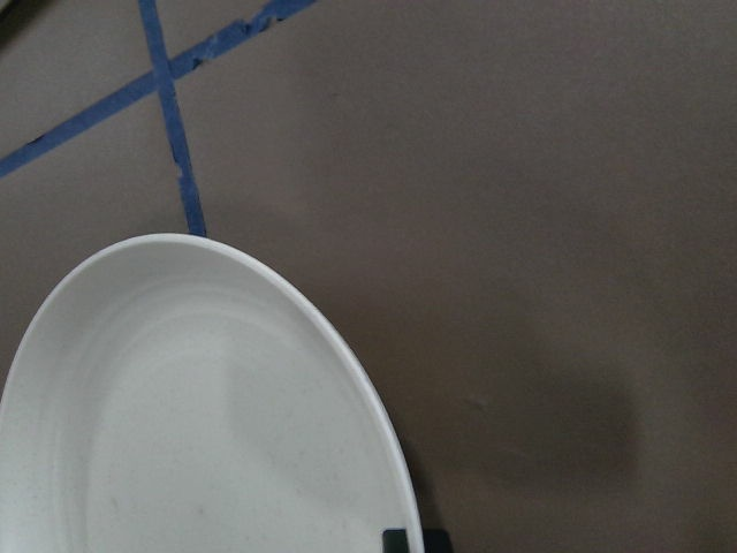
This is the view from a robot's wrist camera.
Distance to the spot at (x=95, y=59) exceeds distance to the spot at (x=388, y=160) by how much?
(a) 0.095 m (b) 0.063 m (c) 0.214 m (d) 0.142 m
(b) 0.063 m

Pick the nearer of the spot at (x=694, y=244) and the spot at (x=237, y=90).
(a) the spot at (x=237, y=90) (b) the spot at (x=694, y=244)
(b) the spot at (x=694, y=244)

Distance of the spot at (x=37, y=104) from the lens?
(a) 0.439 m (b) 0.281 m
(b) 0.281 m

Is the spot at (x=257, y=472) less than 0.14 m out from the lens?
(a) No (b) Yes
(a) No

What's the distance from my viewpoint to the spot at (x=265, y=308)?
(a) 0.453 m (b) 0.208 m
(b) 0.208 m

I'd like to know the distance between the spot at (x=265, y=308) and the spot at (x=388, y=160).
(a) 0.040 m (b) 0.074 m (c) 0.011 m (d) 0.021 m
(b) 0.074 m

Roughly how far is the spot at (x=237, y=90) from the spot at (x=37, y=104) in the actual scene?
(a) 0.134 m (b) 0.255 m
(a) 0.134 m

